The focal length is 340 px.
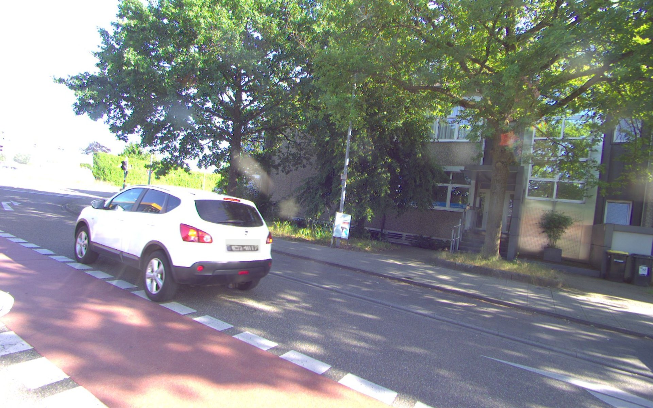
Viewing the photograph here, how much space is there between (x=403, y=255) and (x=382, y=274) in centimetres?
420

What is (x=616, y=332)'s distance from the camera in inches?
239

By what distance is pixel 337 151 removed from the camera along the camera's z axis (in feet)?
43.4

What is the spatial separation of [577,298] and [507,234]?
892cm

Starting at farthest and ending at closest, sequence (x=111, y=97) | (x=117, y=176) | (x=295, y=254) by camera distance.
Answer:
(x=117, y=176) > (x=111, y=97) > (x=295, y=254)

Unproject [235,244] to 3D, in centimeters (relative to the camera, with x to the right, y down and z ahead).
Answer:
(-125, 41, 452)

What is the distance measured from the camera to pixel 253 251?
15.8 ft

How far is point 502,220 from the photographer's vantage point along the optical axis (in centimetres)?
1043

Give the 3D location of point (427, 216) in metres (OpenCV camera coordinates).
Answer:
(5.74, 0.16, 19.41)

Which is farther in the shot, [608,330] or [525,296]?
[525,296]

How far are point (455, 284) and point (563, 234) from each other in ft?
36.0

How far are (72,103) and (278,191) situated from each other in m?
13.8

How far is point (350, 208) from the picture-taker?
46.0ft

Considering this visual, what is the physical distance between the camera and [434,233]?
1919cm

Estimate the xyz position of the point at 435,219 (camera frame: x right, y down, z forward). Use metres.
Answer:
(6.15, 0.35, 19.15)

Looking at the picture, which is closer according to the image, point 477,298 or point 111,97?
point 477,298

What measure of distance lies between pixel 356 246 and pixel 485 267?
439 cm

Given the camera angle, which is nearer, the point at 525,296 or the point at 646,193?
the point at 525,296

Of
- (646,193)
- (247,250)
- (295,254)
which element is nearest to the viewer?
(247,250)

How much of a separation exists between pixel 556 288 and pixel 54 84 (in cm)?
1807

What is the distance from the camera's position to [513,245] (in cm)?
1408

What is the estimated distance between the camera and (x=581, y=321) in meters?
6.37

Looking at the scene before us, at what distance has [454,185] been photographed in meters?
18.9
